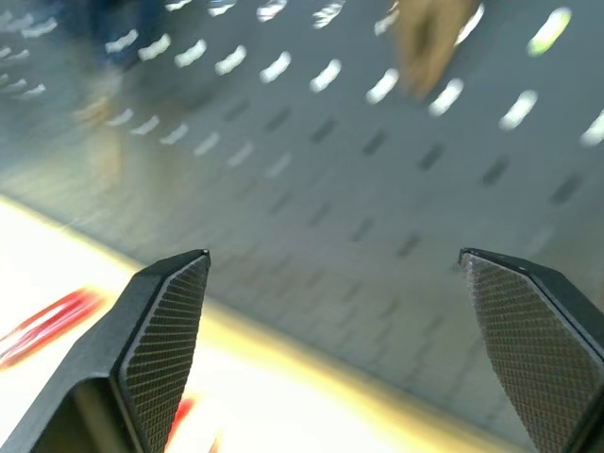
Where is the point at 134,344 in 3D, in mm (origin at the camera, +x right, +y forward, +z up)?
(-27, 62, -20)

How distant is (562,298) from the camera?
0.07 meters

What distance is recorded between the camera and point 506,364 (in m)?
0.08

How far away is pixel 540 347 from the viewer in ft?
0.23

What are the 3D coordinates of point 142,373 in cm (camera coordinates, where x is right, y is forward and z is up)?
(-2.6, 6.3, -2.5)

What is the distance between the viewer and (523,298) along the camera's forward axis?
77 mm

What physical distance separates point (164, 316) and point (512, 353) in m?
0.07

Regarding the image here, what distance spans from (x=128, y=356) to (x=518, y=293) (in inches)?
3.04

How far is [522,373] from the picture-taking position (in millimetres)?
76

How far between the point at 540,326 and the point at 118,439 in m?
0.08

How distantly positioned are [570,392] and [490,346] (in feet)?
0.09

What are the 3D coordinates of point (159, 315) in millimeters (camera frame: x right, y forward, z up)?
(-26, 70, -17)

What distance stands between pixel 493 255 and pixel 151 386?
0.08m

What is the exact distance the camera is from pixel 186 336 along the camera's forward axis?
8.5 cm

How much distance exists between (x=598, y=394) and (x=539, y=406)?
0.02 meters

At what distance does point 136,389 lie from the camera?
2.40 inches

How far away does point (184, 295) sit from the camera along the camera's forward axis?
84 millimetres

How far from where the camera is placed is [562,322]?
0.214 feet
